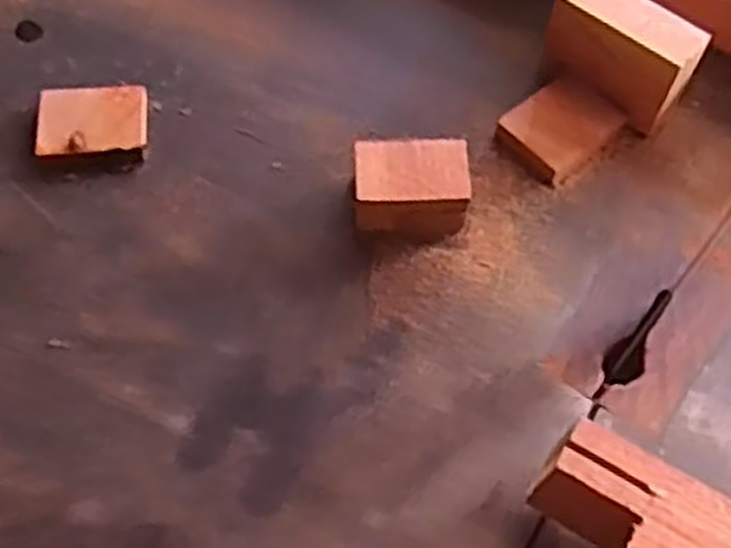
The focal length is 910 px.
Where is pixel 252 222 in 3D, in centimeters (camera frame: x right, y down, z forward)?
(-5.7, -2.6, 45.7)

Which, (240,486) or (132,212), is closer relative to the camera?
(240,486)

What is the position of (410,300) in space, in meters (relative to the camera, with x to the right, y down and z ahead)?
(0.022, 0.013, 0.441)

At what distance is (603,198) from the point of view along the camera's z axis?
474mm

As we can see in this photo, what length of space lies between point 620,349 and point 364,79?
0.20m

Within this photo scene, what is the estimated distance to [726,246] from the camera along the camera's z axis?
46.5 cm

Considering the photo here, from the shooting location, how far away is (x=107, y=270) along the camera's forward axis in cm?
44.0

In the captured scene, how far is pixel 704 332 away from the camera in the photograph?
44.1cm

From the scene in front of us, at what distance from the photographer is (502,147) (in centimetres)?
48.7

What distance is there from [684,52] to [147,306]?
28.8 centimetres

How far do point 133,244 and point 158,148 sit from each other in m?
0.06

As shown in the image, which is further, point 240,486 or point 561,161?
point 561,161

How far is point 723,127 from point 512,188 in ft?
0.41

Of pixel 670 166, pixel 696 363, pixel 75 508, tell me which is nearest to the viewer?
pixel 75 508

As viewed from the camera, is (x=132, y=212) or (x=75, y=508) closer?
(x=75, y=508)

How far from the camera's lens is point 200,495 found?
392 millimetres

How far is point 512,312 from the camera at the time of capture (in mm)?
441

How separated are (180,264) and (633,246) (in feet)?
0.74

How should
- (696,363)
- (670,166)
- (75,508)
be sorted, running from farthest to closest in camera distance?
(670,166), (696,363), (75,508)

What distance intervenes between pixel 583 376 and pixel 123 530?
8.56 inches

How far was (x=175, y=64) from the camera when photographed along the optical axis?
50.6cm

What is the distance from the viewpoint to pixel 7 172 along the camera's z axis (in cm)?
46.1

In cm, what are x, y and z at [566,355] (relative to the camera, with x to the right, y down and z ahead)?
(9.4, 3.8, 43.1)
